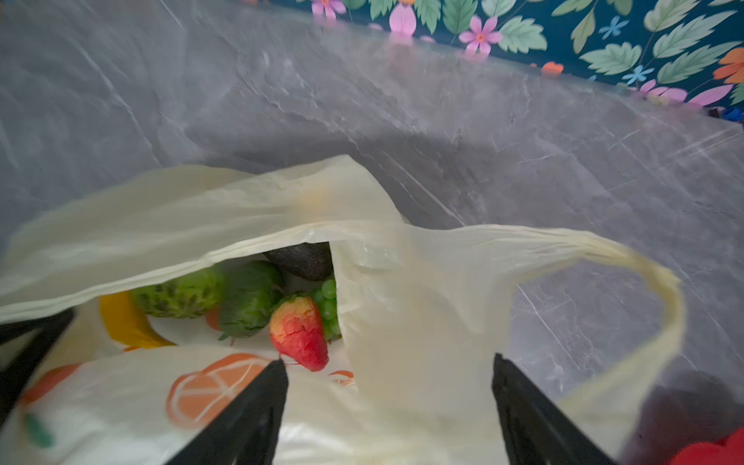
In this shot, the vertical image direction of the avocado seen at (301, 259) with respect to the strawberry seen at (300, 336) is up.
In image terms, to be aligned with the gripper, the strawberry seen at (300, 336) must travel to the right.
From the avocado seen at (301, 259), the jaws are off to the right as seen in the photo.
